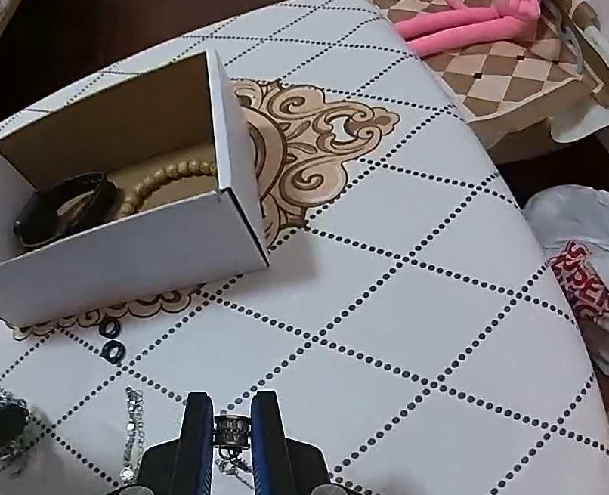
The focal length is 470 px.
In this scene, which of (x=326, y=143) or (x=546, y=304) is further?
(x=326, y=143)

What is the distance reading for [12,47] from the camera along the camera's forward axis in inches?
64.20

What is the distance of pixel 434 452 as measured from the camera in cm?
19.0

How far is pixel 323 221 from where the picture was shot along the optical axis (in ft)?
0.875

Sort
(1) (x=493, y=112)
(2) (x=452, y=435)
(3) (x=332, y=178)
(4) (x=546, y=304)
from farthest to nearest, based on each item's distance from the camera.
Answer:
(1) (x=493, y=112)
(3) (x=332, y=178)
(4) (x=546, y=304)
(2) (x=452, y=435)

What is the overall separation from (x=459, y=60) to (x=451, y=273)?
1.784ft

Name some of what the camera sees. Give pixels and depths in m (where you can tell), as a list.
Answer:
- white cardboard box (121,263): 0.228 m
- small dark metal bead (230,431): 0.119 m
- silver bracelet (133,434)
- wooden bead string (168,177)
- black bangle (67,215)

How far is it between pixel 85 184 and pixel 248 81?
0.486 ft

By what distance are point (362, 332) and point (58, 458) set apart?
0.599 ft

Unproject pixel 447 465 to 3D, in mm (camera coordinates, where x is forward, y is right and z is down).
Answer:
(186, 67, 94)

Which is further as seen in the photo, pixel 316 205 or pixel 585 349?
pixel 316 205

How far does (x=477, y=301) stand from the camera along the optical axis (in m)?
0.223

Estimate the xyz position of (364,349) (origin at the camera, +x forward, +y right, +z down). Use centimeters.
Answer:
(22.2, 3.0, 4.9)

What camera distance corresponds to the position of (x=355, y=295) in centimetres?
23.9

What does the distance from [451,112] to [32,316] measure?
30.4cm

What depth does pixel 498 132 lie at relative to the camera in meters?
0.590

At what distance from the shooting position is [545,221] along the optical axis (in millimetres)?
615

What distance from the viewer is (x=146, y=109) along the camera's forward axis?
0.287m
